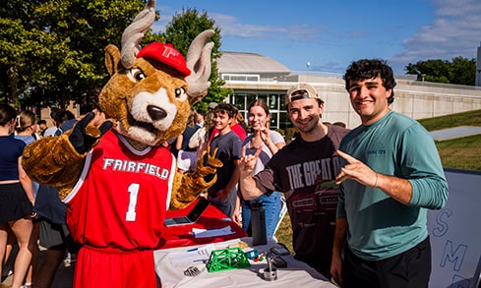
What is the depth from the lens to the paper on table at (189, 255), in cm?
308.2
